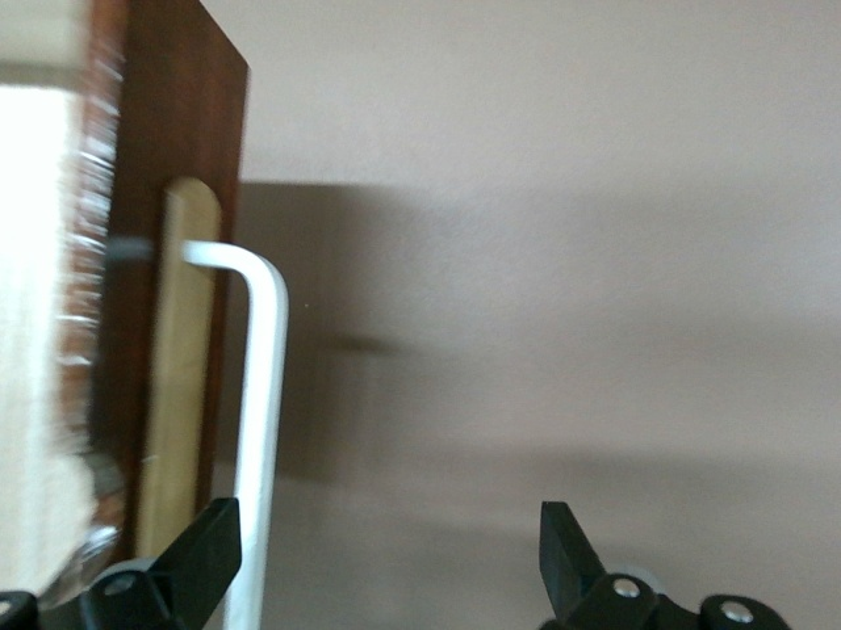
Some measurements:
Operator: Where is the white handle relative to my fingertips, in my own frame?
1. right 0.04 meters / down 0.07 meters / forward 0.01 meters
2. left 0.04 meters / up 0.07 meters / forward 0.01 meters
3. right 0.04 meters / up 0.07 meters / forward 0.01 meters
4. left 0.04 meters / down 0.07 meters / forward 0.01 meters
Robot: 2
